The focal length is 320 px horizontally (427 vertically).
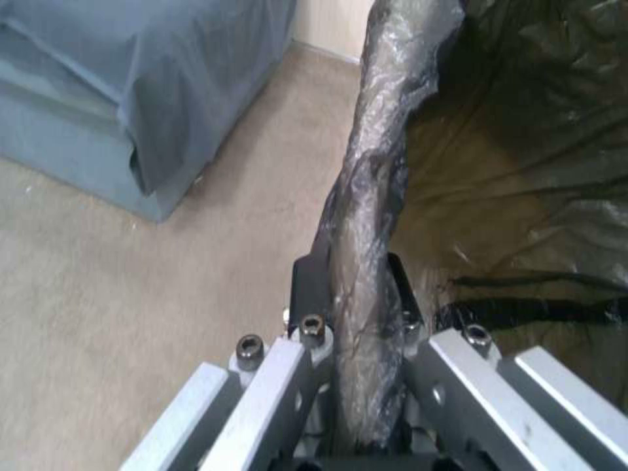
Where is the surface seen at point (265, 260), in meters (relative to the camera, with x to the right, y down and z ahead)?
(-0.085, 0.025, 0.599)

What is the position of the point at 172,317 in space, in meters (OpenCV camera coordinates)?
(-0.222, 0.090, 0.510)

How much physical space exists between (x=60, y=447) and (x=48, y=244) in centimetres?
26.9

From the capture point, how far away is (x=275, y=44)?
0.76 meters

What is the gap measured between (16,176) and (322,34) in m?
0.87

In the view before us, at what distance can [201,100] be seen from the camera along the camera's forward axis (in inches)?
19.07

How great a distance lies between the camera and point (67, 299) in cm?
49.1

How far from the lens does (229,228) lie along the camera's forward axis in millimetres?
627

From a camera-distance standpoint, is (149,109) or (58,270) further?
(58,270)

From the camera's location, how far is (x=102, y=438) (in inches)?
15.96

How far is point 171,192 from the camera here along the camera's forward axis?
595 mm

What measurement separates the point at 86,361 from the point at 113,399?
63 millimetres

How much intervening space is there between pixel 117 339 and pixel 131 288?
7.0cm

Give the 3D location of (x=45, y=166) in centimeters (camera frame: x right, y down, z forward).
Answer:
(-50.1, -10.8, 59.8)

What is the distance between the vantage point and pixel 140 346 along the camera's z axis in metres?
0.48

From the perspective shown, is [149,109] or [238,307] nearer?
[149,109]

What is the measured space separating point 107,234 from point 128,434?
0.28 m

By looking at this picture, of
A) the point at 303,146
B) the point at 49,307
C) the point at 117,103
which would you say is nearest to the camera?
the point at 117,103

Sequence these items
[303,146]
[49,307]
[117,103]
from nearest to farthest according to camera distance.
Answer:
[117,103], [49,307], [303,146]

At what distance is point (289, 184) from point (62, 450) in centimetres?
50.9

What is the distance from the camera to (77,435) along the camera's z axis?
401 millimetres

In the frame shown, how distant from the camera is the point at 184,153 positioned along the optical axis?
486 mm

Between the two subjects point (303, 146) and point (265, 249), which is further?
point (303, 146)
